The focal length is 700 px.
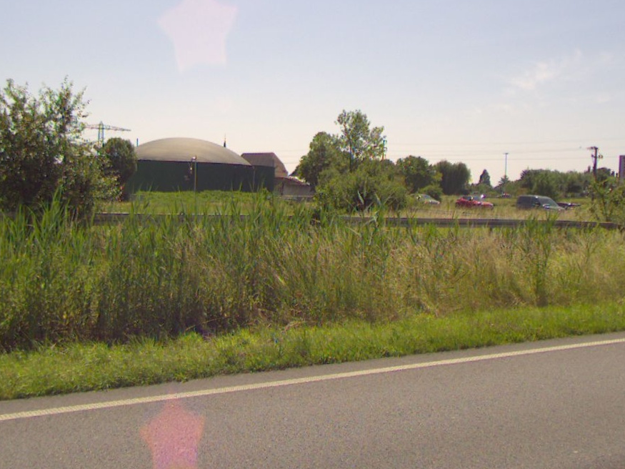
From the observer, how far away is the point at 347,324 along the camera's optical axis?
880 cm

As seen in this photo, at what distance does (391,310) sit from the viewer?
412 inches

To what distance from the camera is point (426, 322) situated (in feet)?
28.3

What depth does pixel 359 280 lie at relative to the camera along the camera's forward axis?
10.5 metres

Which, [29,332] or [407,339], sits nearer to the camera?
[29,332]

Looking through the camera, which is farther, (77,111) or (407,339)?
(77,111)

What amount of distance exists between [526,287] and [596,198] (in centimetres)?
2241

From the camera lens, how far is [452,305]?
10.8 meters

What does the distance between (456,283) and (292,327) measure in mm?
3660

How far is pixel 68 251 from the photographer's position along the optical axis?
26.8 feet

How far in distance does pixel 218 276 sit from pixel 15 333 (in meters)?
2.64

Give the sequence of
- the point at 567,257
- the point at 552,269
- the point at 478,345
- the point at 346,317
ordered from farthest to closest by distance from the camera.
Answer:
the point at 567,257 > the point at 552,269 > the point at 346,317 > the point at 478,345

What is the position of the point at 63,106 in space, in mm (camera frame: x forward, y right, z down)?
(15716, -5806, -2862)

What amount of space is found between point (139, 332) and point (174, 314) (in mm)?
823

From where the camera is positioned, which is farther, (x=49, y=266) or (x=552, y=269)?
(x=552, y=269)

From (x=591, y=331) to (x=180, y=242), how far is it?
18.1 feet

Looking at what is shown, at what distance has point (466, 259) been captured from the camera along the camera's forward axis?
12.9 meters

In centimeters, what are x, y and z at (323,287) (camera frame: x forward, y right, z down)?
(1003, 13, 71)

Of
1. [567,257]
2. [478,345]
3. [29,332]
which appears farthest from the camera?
[567,257]

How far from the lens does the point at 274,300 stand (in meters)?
9.84

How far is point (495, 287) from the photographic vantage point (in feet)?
40.6

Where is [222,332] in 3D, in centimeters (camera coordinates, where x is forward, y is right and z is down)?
(848, -111, 113)

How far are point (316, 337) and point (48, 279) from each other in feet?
10.1
